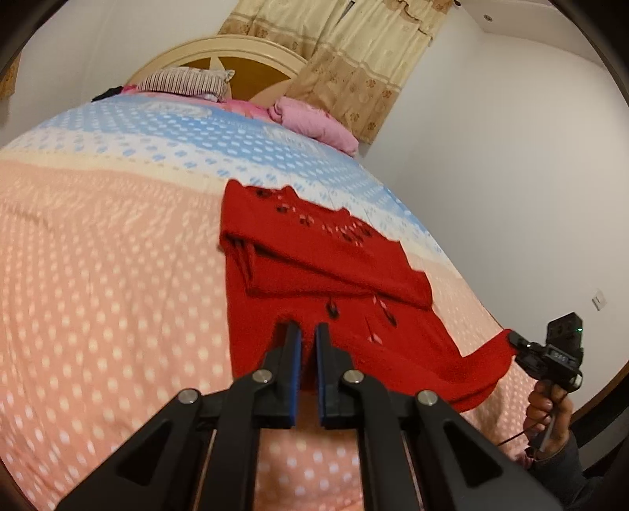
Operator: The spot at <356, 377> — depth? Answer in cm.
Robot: 7.8 cm
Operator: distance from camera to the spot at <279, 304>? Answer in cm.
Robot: 25.4 cm
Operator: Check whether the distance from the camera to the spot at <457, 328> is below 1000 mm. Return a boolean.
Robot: true
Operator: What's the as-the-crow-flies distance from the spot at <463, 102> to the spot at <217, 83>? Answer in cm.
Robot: 186.5 cm
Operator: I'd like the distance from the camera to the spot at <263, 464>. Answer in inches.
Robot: 5.3 in
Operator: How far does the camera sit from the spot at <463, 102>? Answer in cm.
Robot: 129.8 cm
